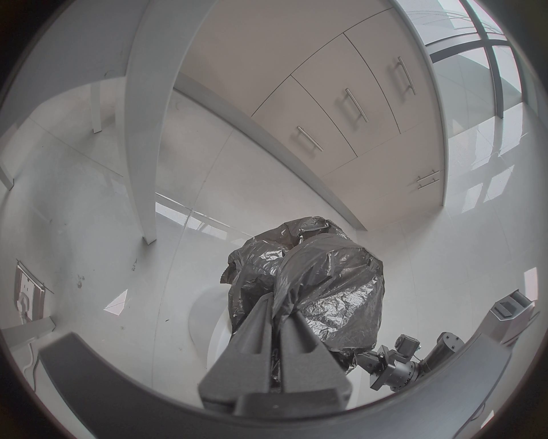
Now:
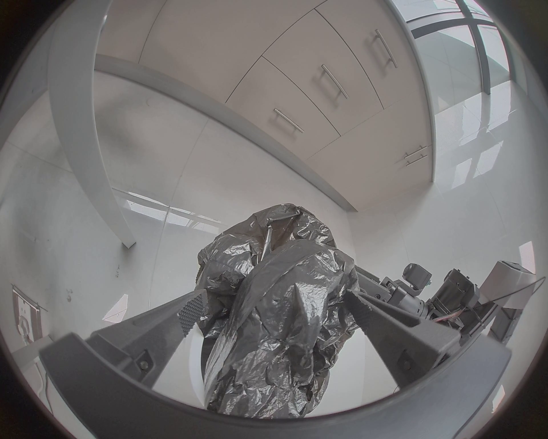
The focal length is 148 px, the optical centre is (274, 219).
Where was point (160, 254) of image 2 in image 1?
[178, 254]
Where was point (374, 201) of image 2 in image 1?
[384, 222]
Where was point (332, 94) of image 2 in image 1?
[353, 116]
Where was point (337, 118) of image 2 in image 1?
[356, 139]
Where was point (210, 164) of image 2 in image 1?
[232, 173]
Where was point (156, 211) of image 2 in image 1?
[176, 212]
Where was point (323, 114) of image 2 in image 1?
[343, 135]
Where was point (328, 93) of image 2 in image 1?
[349, 115]
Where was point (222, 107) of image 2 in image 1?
[247, 119]
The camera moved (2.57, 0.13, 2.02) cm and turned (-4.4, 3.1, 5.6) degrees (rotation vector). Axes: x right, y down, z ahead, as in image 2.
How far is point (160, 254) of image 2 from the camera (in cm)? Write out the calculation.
Match in image 1: (178, 254)
Lens distortion: too large to triangulate
Depth ~ 28.6 cm
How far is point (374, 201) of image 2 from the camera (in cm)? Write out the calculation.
Match in image 1: (384, 222)
Lens distortion: too large to triangulate
Depth ~ 103.8 cm
